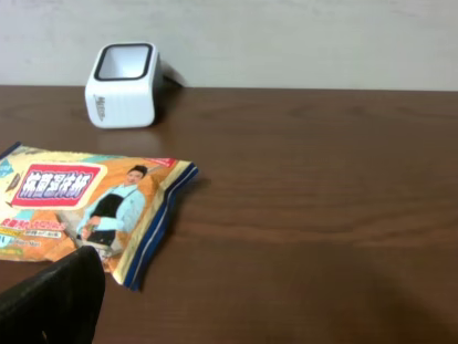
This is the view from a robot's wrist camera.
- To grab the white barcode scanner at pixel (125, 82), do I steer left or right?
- Pretty sure it's left.
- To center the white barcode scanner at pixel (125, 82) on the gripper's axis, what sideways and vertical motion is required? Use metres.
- Shift 0.20 metres left and 0.05 metres down.
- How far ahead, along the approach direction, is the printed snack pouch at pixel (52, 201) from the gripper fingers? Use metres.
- The printed snack pouch at pixel (52, 201): 0.19 metres.
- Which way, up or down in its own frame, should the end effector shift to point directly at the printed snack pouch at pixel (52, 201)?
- It's down in the gripper's frame.
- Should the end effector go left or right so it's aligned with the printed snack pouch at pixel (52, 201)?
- That's left.
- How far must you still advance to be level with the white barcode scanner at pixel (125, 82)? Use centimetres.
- Roughly 39 centimetres ahead of the tips.
